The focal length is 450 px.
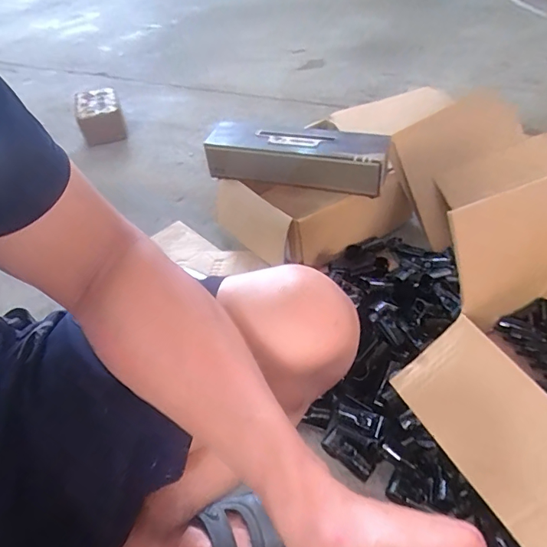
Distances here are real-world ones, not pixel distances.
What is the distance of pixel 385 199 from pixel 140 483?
80.3 centimetres

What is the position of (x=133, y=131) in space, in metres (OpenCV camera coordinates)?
(-0.518, -0.527, 1.658)

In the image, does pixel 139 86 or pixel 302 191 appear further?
pixel 139 86

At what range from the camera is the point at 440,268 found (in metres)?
0.855

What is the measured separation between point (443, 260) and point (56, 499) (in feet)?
2.473

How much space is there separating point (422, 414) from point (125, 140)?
1.409 m

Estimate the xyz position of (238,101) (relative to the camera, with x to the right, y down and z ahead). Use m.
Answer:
(-0.129, -0.636, 1.655)

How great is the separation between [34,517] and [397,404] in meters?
0.487

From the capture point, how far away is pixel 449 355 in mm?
592

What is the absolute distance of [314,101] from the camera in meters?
1.550

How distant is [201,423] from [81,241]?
159 mm

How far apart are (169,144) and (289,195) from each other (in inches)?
27.86

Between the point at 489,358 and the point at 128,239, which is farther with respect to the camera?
the point at 489,358

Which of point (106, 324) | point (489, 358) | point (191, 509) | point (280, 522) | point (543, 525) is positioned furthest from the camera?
point (489, 358)

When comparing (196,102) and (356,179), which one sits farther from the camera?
(196,102)

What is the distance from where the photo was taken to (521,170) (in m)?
0.969

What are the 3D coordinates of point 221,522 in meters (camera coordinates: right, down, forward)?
(-0.067, 0.322, 0.580)

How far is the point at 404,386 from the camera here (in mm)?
599

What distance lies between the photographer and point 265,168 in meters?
0.988

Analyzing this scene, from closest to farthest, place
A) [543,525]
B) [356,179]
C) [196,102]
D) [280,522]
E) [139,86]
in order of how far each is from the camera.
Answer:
[280,522] → [543,525] → [356,179] → [196,102] → [139,86]

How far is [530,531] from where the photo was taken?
496 mm

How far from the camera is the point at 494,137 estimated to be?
1.010 m

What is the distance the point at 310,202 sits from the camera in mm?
984
